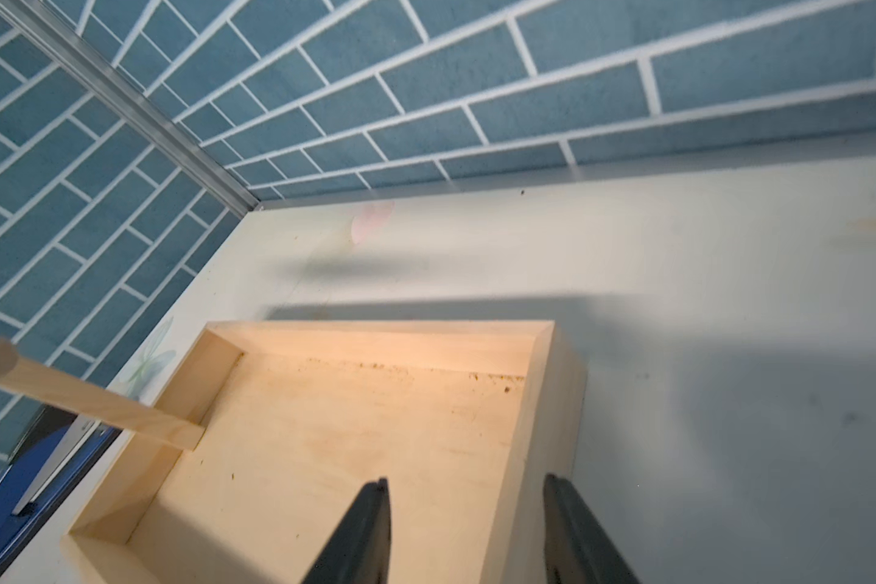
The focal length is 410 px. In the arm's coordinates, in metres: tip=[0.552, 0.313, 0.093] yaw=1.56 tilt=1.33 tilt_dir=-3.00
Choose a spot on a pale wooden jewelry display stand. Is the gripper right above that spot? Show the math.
Pale wooden jewelry display stand: at (338, 422)
Going straight down, the gripper lands at: (523, 543)
Error right in the picture ≈ -0.125 m
Error up in the picture ≈ 0.083 m
Picture right, in the arm's axes = (cos(yaw), sin(yaw)) = (cos(1.56), sin(1.56)) = (0.011, 1.000)
Picture up, in the arm's axes = (-sin(yaw), cos(yaw)) = (-1.000, 0.011)
Move = error right × picture right + error up × picture up = -0.125 × (0.011, 1.000) + 0.083 × (-1.000, 0.011) = (-0.084, -0.124) m
Goal = tip + move = (0.552, 0.313) + (-0.084, -0.124) = (0.468, 0.189) m
Length of the move = √((-0.084)² + (-0.124)²) = 0.150 m
Lined up (within 0.02 m)? 0.150 ≥ 0.02, so no
